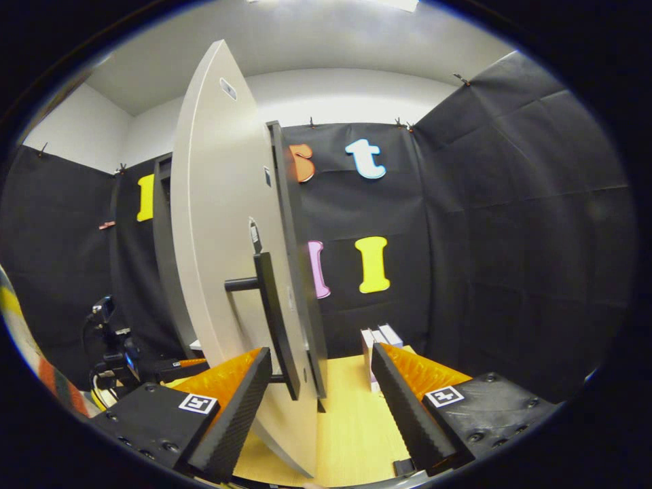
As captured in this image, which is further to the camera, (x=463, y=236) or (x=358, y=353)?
(x=358, y=353)

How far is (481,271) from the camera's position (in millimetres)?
745

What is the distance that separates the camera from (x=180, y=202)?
11.3 centimetres

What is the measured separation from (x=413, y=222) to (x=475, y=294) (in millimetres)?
516

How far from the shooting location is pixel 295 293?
1.461ft

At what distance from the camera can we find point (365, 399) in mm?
525

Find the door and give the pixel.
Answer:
(218, 224)

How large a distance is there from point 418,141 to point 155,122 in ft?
5.810

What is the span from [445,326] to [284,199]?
1.038 meters

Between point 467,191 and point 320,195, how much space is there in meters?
0.703

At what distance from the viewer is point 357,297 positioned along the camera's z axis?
1.044 m

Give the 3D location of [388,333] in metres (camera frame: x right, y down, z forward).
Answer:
(0.201, 0.313, 0.613)

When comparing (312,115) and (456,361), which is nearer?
(456,361)

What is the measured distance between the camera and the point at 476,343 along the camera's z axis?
720 millimetres

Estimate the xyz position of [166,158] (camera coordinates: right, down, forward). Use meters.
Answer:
(-0.466, -0.296, 0.472)

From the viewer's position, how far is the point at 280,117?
1077 millimetres

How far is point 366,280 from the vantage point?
1.050 m

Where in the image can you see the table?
(352, 420)

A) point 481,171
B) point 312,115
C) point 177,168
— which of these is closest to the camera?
point 177,168
